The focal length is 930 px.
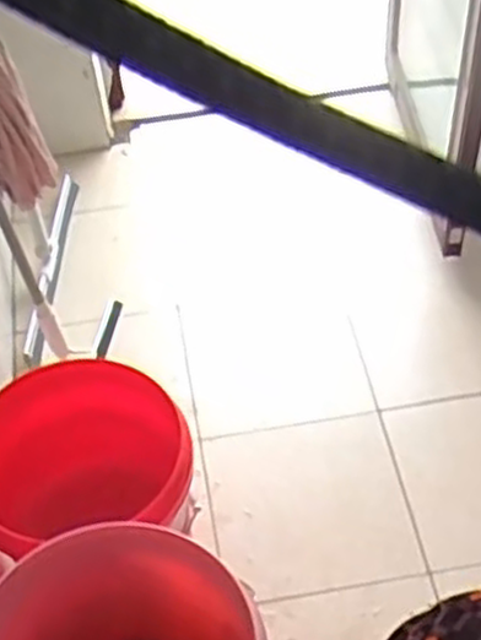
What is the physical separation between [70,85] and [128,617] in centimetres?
123.9

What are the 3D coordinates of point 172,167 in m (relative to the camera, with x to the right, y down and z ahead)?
(-0.149, -0.331, 2.051)

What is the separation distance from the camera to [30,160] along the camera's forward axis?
1503 millimetres

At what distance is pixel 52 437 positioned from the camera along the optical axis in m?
1.32

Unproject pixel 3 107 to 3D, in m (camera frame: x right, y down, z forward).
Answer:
(-0.360, -0.321, 1.429)

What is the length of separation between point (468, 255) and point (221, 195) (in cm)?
55.2

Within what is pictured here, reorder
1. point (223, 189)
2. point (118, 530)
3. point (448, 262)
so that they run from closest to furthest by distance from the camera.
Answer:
point (118, 530), point (448, 262), point (223, 189)

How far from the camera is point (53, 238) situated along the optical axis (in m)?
1.80

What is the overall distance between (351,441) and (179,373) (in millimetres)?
432

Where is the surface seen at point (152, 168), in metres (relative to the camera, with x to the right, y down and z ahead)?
(-0.192, -0.329, 2.052)

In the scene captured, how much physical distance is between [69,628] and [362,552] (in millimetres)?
515

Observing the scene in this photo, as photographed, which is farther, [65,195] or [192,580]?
[65,195]

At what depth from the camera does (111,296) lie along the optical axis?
70.99 inches

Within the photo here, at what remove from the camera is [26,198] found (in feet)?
5.02

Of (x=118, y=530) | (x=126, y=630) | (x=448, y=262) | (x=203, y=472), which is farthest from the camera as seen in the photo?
(x=448, y=262)

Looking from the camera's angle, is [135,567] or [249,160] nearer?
[135,567]

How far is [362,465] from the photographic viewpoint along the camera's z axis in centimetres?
147.5

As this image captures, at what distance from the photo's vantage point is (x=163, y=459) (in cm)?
139.2

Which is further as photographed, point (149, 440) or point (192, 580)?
point (149, 440)

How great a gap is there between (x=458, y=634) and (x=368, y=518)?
3.542ft

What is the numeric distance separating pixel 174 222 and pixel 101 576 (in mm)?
1014

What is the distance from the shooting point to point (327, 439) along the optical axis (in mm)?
1502

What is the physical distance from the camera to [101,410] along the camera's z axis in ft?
4.32
